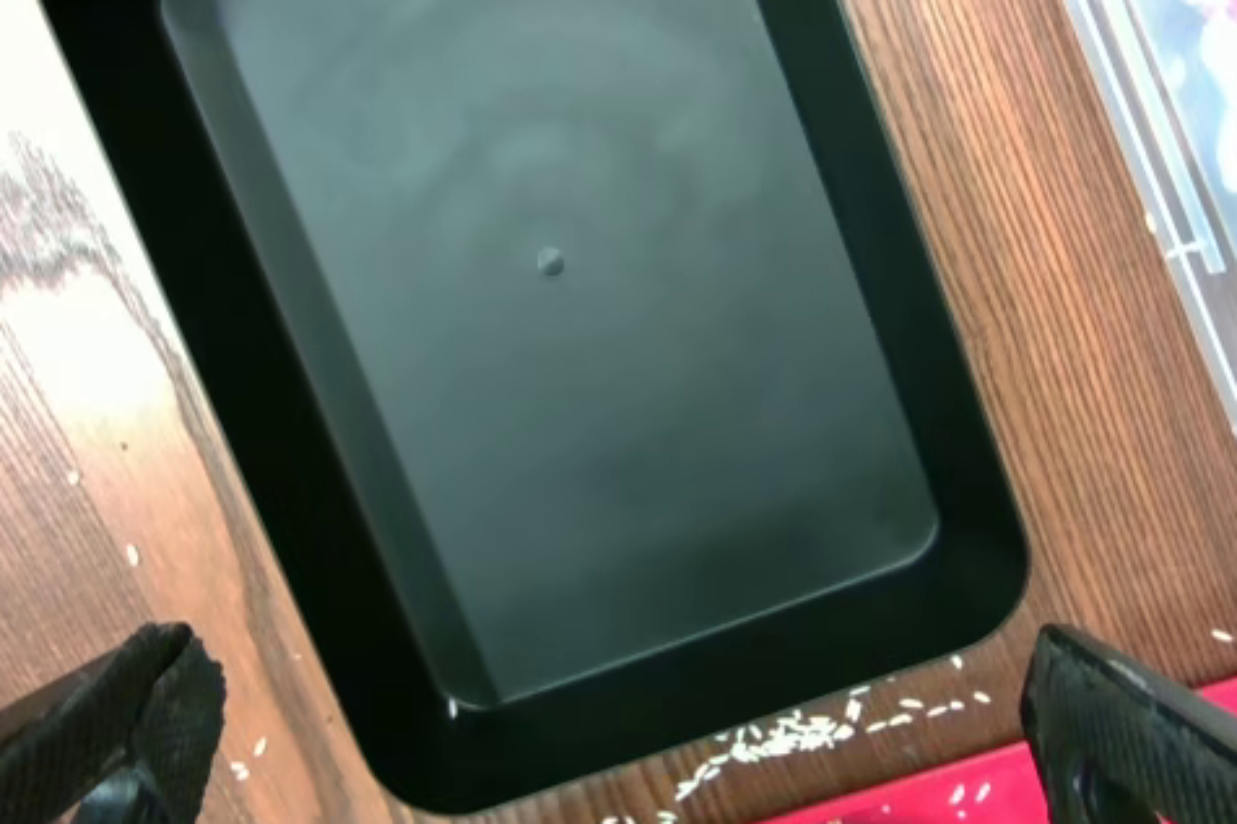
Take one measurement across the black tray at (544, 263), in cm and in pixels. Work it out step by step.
Real size ≈ 19.3 cm
Edge pixels: (204, 380), (882, 139)
Size in pixels = √((882 - 204)² + (380 - 139)²) = 720 px
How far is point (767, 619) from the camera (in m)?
0.263
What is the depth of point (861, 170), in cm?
23.3
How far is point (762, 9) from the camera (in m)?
0.244
